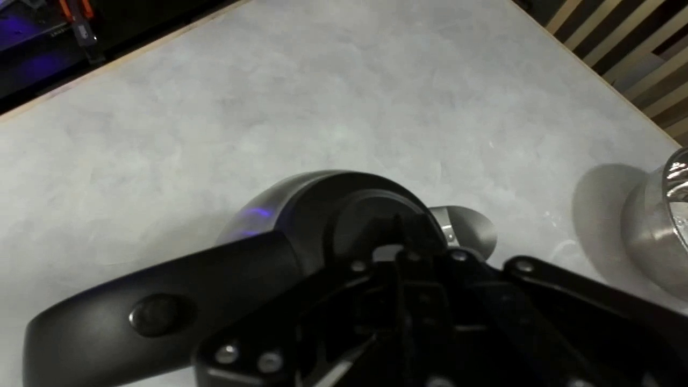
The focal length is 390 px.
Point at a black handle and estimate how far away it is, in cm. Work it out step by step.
Position in the image: (177, 301)
Endpoints: (24, 362), (301, 274)
Apparent size = √((301 - 24)² + (362 - 274)²) = 291 px
Actual size ≈ 11.1 cm
Depth = focal length × actual size / apparent size = 390 × 11.1 / 291 = 14.9 cm
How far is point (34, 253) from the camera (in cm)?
34.2
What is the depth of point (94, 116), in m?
0.400
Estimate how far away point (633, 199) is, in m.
0.469
